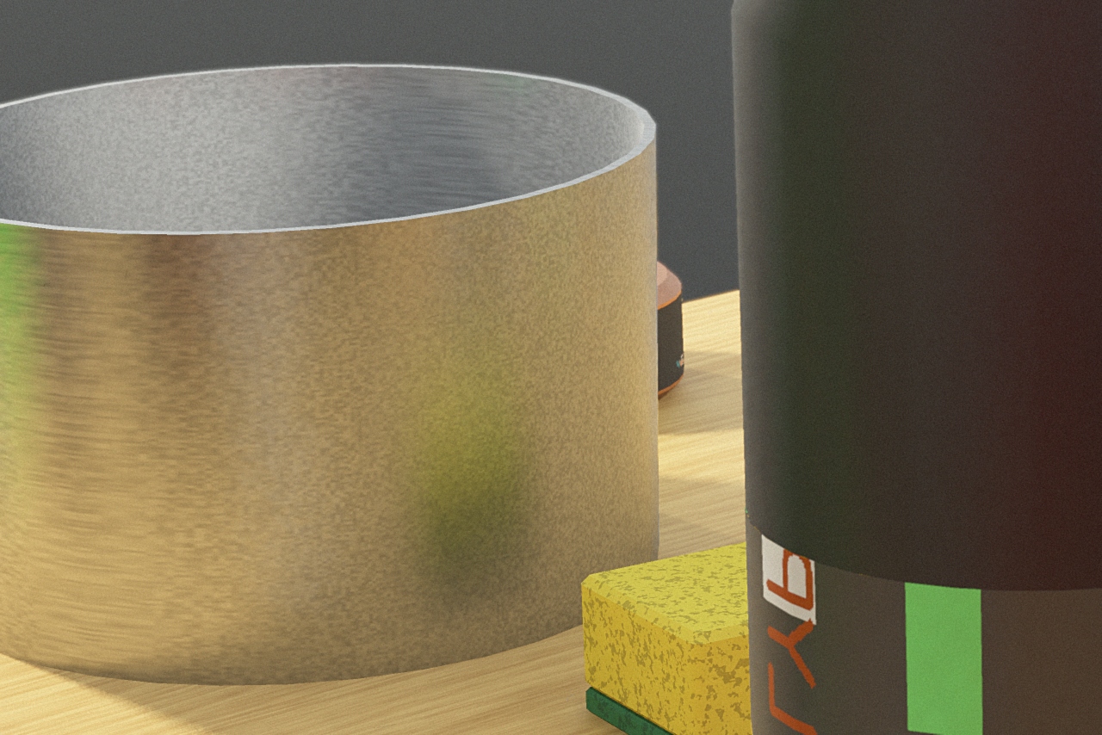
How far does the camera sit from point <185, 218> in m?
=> About 1.198m
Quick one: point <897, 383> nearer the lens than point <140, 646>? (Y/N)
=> Y
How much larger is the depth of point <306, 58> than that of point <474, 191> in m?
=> About 3.899m
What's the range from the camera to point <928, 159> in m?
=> About 0.591m
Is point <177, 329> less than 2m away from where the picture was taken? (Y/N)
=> Y
